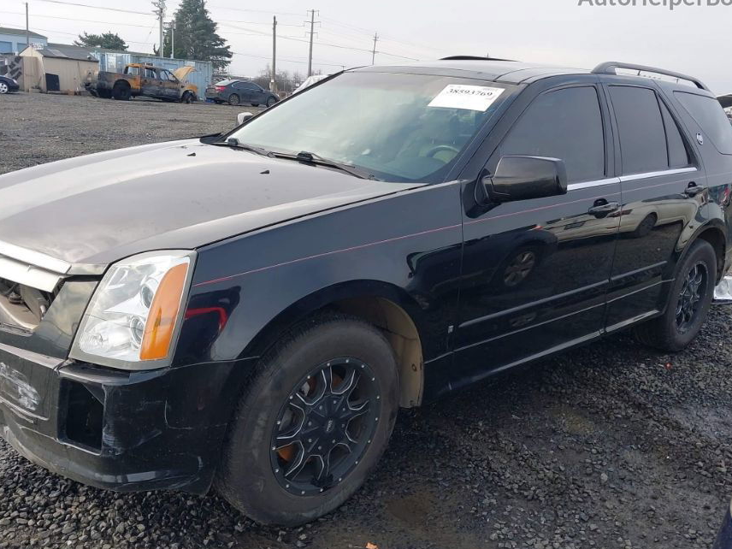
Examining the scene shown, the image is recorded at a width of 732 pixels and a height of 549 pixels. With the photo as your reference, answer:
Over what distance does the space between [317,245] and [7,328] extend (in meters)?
1.05

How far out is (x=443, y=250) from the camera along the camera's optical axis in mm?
2821

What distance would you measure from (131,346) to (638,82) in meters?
3.48

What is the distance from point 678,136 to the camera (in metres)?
4.42

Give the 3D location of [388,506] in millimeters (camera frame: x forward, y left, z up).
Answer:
(2818, -92, -940)

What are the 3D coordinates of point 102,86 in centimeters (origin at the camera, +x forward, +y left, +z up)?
(3256, 1210, 862)

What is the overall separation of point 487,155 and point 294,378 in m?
1.37

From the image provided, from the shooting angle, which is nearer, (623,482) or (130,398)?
(130,398)

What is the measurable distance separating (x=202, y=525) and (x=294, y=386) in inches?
26.7

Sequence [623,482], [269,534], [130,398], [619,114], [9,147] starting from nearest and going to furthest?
[130,398] < [269,534] < [623,482] < [619,114] < [9,147]

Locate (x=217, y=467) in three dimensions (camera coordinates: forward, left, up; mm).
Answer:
(2369, 499, -650)

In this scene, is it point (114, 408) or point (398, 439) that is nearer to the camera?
point (114, 408)

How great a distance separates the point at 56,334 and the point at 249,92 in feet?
123

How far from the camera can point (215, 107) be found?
34.2 m

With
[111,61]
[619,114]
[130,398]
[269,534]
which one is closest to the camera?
[130,398]

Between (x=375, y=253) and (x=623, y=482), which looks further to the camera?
(x=623, y=482)

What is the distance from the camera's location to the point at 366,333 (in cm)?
263

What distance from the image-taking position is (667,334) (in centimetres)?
457

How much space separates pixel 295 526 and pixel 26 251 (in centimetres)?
136

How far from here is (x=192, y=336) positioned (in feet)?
7.11

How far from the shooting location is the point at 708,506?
2955mm

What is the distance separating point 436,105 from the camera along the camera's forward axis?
3.39 meters

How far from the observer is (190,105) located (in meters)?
34.1
